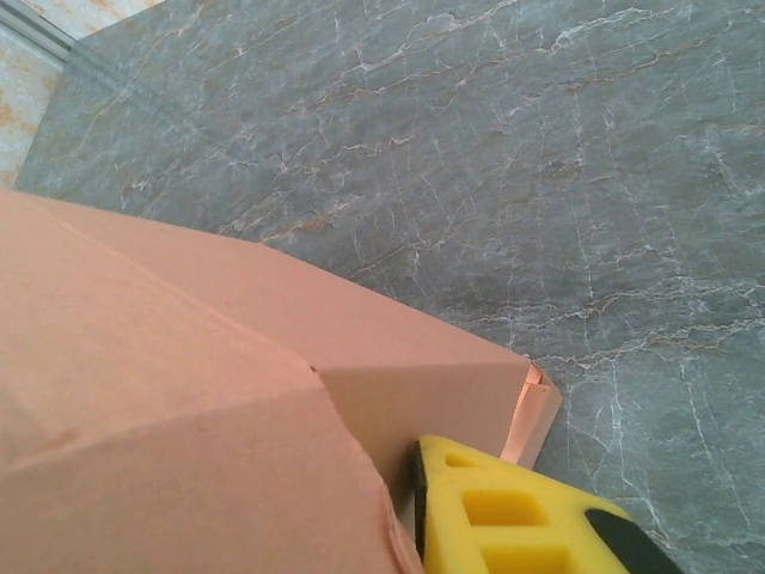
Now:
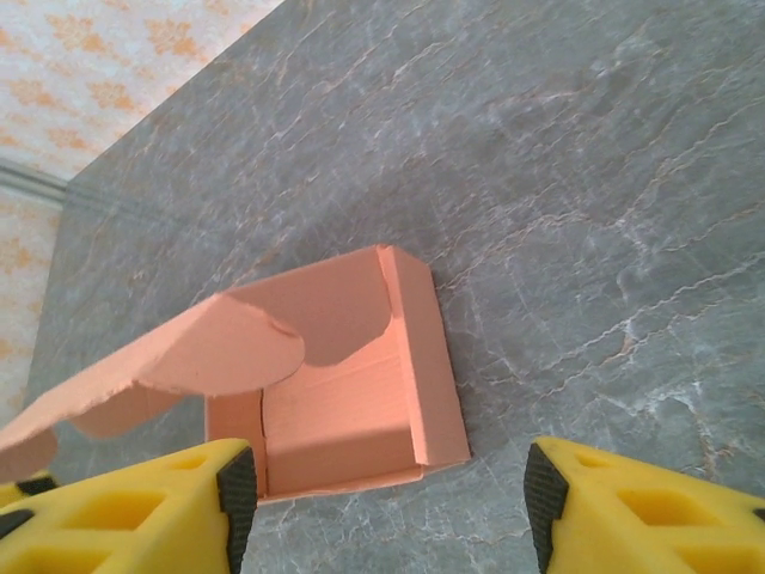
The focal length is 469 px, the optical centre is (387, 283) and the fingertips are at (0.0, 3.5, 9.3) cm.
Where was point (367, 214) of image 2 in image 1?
[473, 217]
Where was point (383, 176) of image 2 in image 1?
[509, 172]
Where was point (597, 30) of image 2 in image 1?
out of view
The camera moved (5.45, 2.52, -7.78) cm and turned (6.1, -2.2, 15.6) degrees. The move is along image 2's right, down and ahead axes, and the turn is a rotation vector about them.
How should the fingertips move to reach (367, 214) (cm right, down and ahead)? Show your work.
Same point in image 1: (473, 217)
Lens distortion: small
Without the rotation = (473, 217) rotated by (-6.1, 2.2, -15.6) degrees = (476, 244)
Parallax in x = 476 - 367 = 109 px
Pixels from centre = 476 - 387 = 89 px
Depth = (focal length × move right - pixels from centre × move ahead) / parallax = (469 × 5.45 - 89 × (-7.78)) / 109 = (2556.05 - (-692.42)) / 109 = 3248.47 / 109 = 29.8 cm
Right of the camera = (x - centre x) × depth / focal length = (367 - 387) × 29.8 / 469 = -1.3 cm
Down from the camera = (y - centre y) × depth / focal length = (214 - 283) × 29.8 / 469 = -4.4 cm
From the fingertips = (right, down, depth) - fingertips = (-1.3, -4.4, 29.8) - (0.0, 3.5, 9.3) = (-1.3, -7.9, 20.5) cm
Between the fingers? no
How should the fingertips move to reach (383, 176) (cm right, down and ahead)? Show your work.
Same point in image 1: (509, 172)
Lens distortion: small
Without the rotation = (509, 172) rotated by (-6.1, 2.2, -15.6) degrees = (498, 192)
Parallax in x = 498 - 383 = 115 px
Pixels from centre = 498 - 387 = 111 px
Depth = (focal length × move right - pixels from centre × move ahead) / parallax = (469 × 5.45 - 111 × (-7.78)) / 115 = (2556.05 - (-863.58)) / 115 = 3419.63 / 115 = 29.7 cm
Right of the camera = (x - centre x) × depth / focal length = (383 - 387) × 29.7 / 469 = -0.3 cm
Down from the camera = (y - centre y) × depth / focal length = (176 - 283) × 29.7 / 469 = -6.8 cm
From the fingertips = (right, down, depth) - fingertips = (-0.3, -6.8, 29.7) - (0.0, 3.5, 9.3) = (-0.3, -10.3, 20.4) cm
Between the fingers? no
